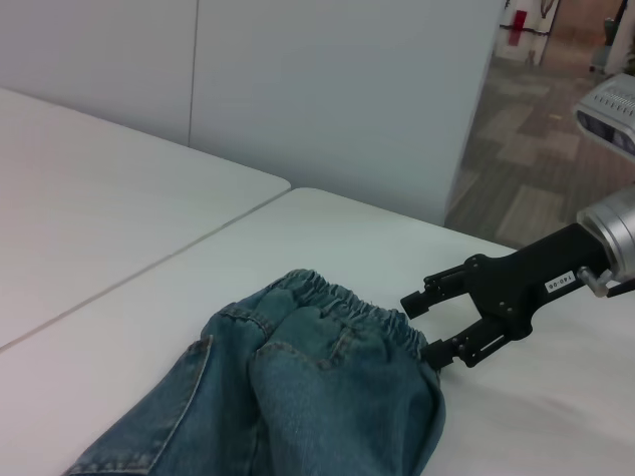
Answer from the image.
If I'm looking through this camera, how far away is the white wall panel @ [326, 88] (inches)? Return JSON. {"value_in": 31.5}
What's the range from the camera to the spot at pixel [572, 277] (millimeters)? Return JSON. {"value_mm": 426}
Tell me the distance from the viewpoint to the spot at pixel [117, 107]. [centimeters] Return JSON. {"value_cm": 93.9}
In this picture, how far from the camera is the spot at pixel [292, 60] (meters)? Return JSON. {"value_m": 0.803}
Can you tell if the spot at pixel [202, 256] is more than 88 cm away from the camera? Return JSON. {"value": false}
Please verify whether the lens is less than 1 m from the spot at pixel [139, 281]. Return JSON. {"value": true}
